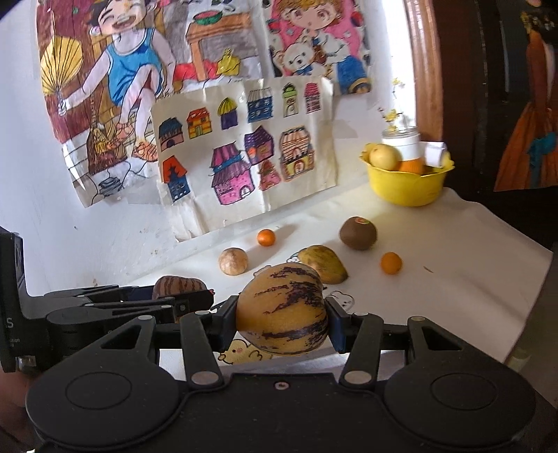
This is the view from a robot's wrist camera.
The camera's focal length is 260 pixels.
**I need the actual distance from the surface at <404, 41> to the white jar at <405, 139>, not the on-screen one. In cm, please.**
27.9

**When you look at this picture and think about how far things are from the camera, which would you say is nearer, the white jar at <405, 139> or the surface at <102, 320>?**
surface at <102, 320>

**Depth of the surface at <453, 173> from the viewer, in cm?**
58.9

